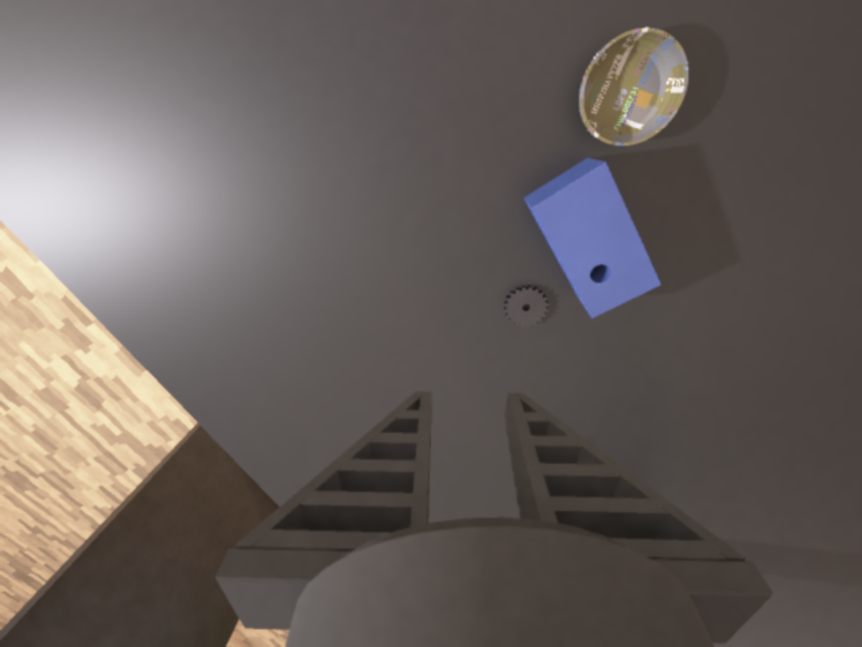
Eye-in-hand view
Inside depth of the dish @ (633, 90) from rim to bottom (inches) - 0.8 inches
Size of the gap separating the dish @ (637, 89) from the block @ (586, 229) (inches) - 0.5 inches
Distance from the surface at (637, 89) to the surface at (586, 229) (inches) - 4.4 inches
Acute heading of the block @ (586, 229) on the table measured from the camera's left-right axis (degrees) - 56 degrees
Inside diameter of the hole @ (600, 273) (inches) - 0.6 inches
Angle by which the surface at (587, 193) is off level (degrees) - 0 degrees
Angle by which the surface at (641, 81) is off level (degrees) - 0 degrees
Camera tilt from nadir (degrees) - 27 degrees
